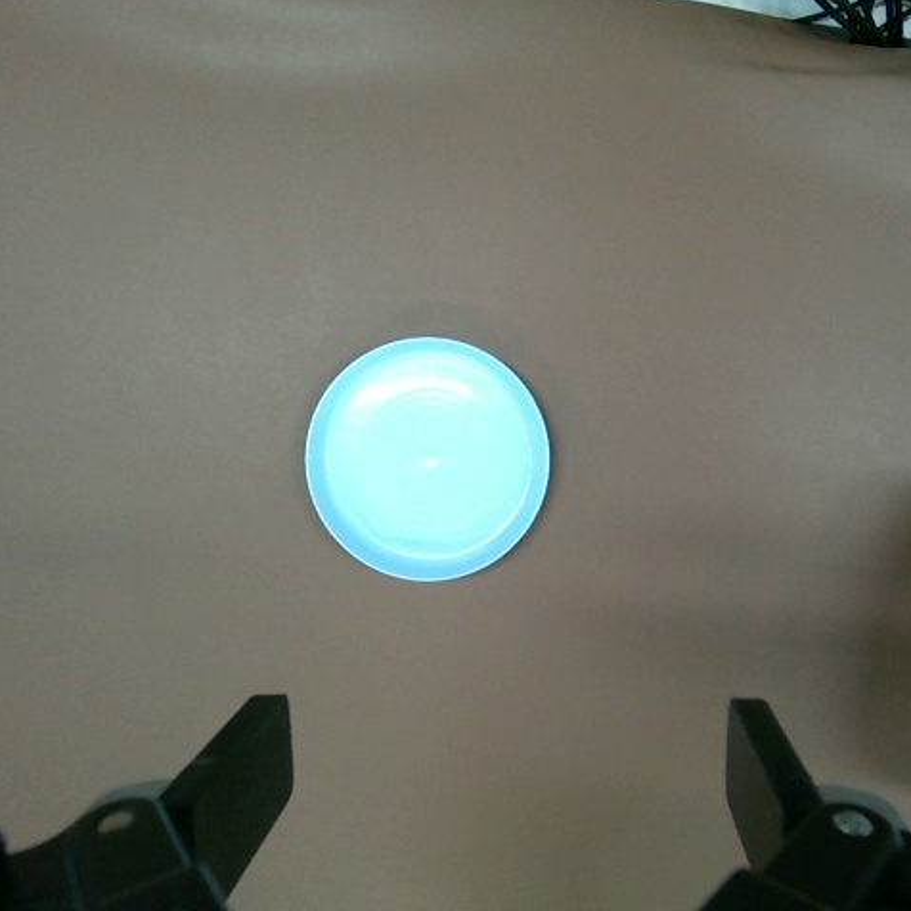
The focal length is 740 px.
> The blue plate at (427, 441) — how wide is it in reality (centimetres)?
18.3 centimetres, roughly.
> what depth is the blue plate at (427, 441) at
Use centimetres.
Approximately 57.5 centimetres.
